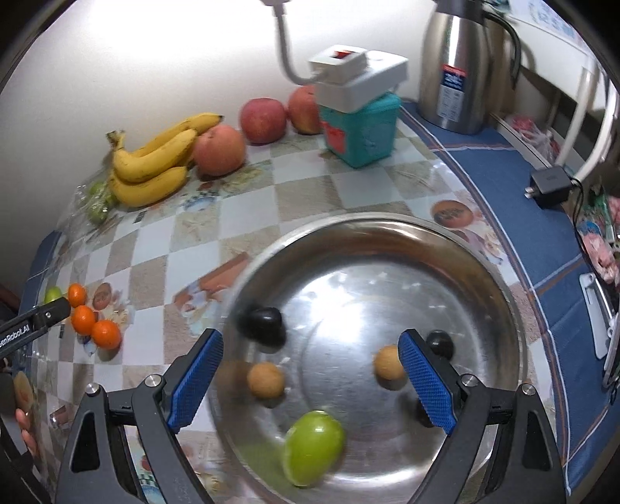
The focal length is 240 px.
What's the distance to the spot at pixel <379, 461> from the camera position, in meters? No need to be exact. 0.12m
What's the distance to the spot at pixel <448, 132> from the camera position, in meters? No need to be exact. 0.29m
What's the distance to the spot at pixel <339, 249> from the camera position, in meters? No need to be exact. 0.19m
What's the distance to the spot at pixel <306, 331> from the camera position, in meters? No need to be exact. 0.18m
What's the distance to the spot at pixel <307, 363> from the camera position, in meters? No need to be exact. 0.17m
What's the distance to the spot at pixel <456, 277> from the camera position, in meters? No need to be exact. 0.17m
